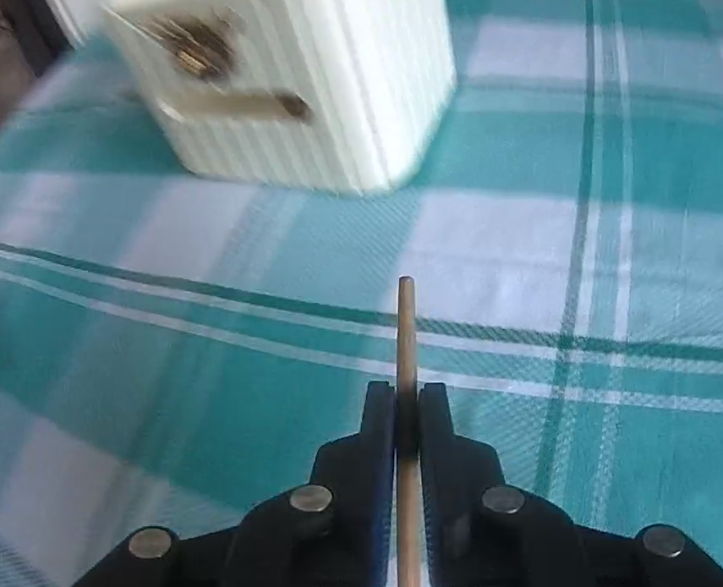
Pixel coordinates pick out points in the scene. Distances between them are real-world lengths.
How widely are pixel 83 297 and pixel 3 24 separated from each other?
0.84m

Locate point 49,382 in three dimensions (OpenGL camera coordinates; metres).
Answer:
(-0.174, -0.052, -0.250)

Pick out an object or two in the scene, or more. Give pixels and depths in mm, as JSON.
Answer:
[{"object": "thin wooden chopstick", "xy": [408, 519], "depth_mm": 114}]

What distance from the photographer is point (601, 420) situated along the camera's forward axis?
0.573ft

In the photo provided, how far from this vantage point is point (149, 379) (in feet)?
0.77

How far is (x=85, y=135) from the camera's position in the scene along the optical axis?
38.9 centimetres

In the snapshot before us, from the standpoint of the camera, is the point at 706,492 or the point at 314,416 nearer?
the point at 706,492

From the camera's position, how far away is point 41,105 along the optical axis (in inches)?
18.44

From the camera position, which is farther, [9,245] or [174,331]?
[9,245]

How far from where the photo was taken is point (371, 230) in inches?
9.94

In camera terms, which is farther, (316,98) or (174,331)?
(174,331)

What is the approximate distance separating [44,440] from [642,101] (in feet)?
1.25

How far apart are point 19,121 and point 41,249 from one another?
26.6 cm

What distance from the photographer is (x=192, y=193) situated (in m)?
0.30

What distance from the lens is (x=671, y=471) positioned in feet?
0.51

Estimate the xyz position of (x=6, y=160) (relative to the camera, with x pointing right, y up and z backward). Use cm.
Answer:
(-35.8, 12.4, -41.9)

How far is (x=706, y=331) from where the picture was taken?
0.587 ft

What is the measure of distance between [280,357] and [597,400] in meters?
0.13
